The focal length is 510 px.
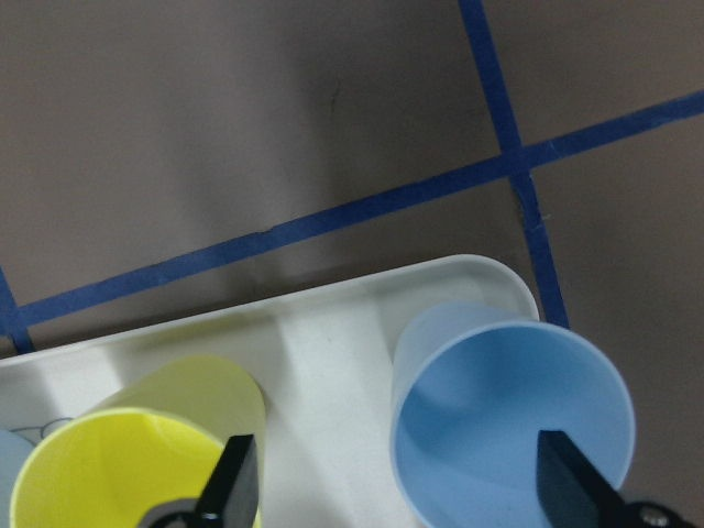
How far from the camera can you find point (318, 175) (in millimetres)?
228

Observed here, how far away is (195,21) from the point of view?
21.7 centimetres

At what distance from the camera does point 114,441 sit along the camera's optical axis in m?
0.203

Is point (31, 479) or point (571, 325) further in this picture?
point (571, 325)

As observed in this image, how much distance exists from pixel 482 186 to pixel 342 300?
8.2 centimetres

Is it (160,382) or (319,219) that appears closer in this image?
(160,382)

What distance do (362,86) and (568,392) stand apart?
0.151m

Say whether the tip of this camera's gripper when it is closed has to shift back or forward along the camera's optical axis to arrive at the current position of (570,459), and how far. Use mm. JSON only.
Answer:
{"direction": "back", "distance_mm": 32}

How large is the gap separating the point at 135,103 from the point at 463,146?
5.70 inches

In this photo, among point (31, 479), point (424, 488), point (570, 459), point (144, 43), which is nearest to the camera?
point (570, 459)

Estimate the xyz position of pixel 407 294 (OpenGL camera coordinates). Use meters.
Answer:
(0.024, -0.013, -0.234)

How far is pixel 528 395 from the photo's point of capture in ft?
0.713

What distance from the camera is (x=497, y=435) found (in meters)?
0.218

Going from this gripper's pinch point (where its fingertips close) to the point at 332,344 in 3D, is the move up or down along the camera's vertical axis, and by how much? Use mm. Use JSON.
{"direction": "up", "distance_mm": 21}

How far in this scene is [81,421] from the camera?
0.148 m

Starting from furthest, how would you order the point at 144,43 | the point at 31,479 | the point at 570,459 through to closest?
the point at 144,43 → the point at 31,479 → the point at 570,459

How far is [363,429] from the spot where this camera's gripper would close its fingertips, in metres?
0.086

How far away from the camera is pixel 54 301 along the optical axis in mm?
230

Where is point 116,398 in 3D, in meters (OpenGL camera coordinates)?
(-0.078, -0.043, -0.166)

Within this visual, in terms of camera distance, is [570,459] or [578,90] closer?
[570,459]

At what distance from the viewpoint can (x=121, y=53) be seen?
0.714 feet

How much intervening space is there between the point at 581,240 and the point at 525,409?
0.272 feet

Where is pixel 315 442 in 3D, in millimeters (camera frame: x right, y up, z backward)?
(-19, -84, -243)

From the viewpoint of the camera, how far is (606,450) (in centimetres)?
16.9

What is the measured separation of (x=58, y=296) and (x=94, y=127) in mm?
77

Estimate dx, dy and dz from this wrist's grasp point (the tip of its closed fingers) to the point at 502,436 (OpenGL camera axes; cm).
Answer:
(5.0, -1.5, -5.6)

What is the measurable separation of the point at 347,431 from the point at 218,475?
0.126 metres
